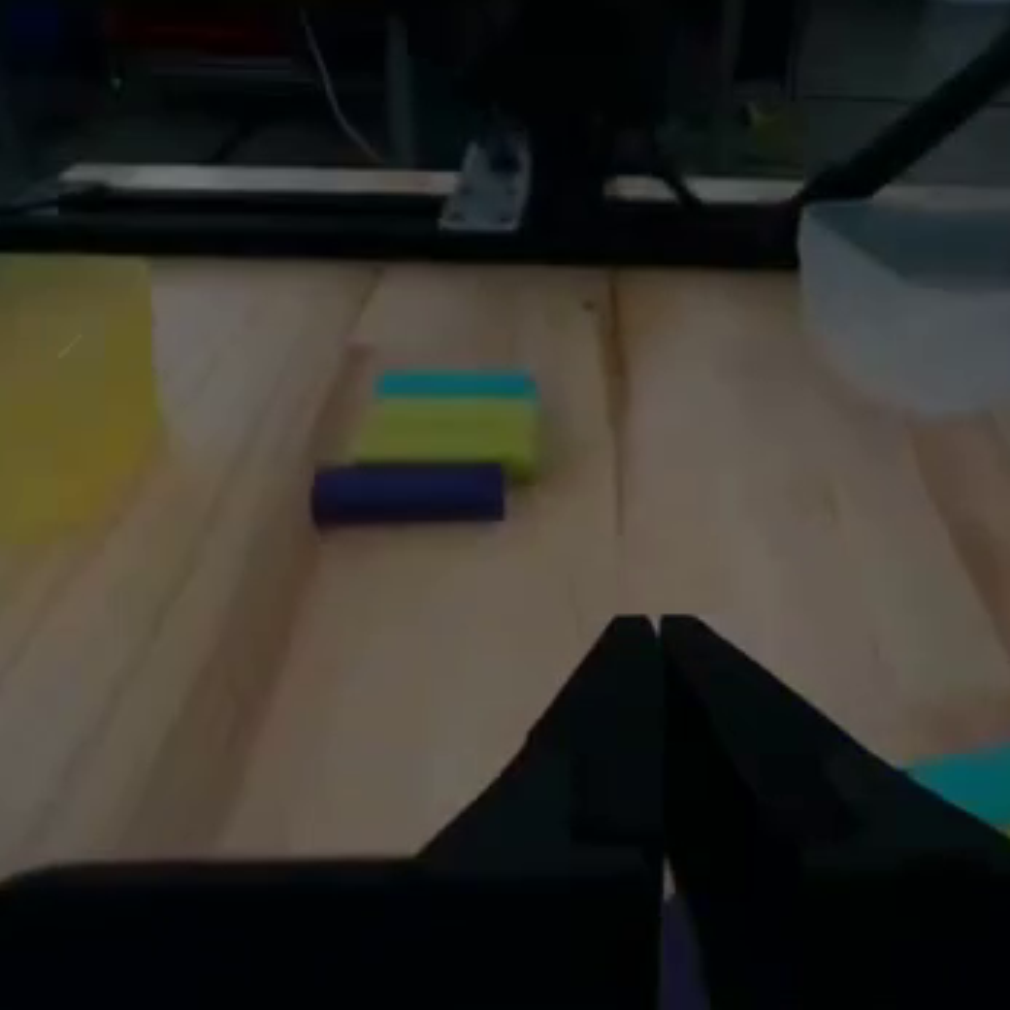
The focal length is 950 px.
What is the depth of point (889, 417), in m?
0.448
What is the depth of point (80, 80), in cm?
324.3
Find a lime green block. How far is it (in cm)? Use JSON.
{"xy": [417, 429], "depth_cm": 40.7}
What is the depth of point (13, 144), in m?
2.900
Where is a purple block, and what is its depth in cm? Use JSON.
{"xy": [359, 490], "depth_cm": 37.1}
